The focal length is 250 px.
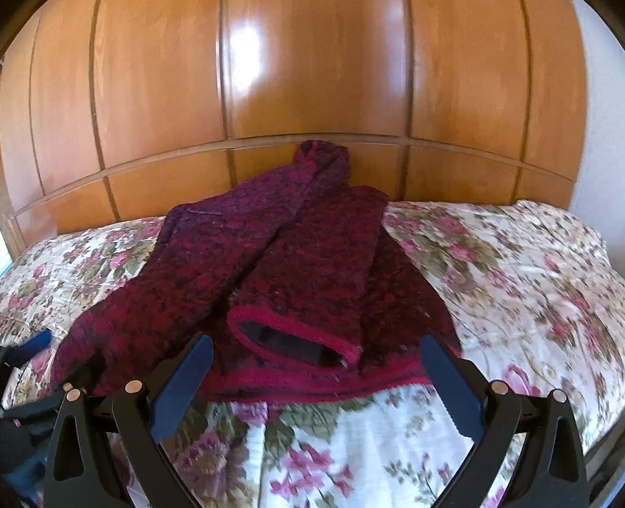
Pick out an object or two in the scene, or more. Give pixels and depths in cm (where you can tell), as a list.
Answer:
- red hem (315, 383): 16.2 cm
- tall wooden headboard (315, 93): 43.7 cm
- white wall (618, 113)

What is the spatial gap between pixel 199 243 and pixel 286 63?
0.395m

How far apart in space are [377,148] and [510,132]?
0.404 metres

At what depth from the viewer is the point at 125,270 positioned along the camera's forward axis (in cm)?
34.4

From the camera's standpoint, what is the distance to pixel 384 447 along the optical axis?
5.67 inches

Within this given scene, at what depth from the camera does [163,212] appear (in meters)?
0.572

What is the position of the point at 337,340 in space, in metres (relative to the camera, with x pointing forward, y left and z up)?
(0.161, -0.017, -0.058)

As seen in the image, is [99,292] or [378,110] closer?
[99,292]

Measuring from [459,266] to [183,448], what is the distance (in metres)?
0.415

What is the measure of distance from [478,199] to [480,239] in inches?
10.17

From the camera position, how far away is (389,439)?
149 millimetres

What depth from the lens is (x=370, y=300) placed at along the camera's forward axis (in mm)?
258

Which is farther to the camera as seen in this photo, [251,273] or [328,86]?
[328,86]

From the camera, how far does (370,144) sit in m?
0.506

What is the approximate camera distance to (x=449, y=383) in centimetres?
7.5

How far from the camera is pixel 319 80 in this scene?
422mm

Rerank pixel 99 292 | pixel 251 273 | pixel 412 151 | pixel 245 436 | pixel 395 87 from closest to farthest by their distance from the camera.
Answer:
pixel 245 436 < pixel 251 273 < pixel 99 292 < pixel 395 87 < pixel 412 151

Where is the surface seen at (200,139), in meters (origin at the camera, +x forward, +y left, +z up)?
(0.478, 0.251, 0.259)
